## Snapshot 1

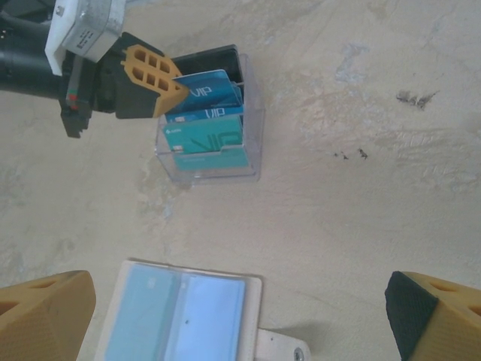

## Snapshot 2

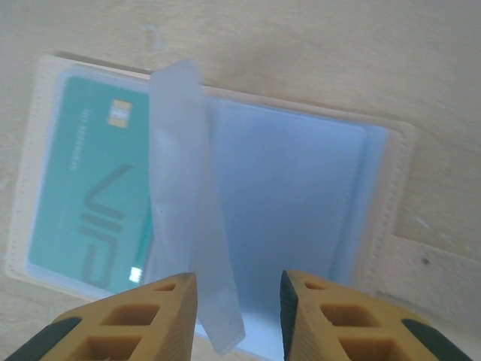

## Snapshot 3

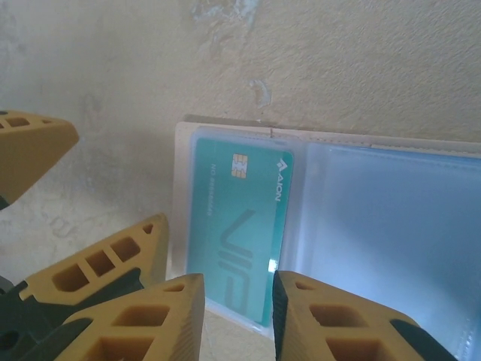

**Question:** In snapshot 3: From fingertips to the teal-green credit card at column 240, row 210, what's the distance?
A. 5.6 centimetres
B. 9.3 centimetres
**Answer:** A

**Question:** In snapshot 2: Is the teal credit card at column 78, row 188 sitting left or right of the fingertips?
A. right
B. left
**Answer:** B

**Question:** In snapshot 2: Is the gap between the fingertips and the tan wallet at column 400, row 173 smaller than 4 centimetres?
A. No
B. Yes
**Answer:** A

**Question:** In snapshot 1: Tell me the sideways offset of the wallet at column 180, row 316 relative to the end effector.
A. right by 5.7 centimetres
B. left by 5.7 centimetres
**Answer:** B

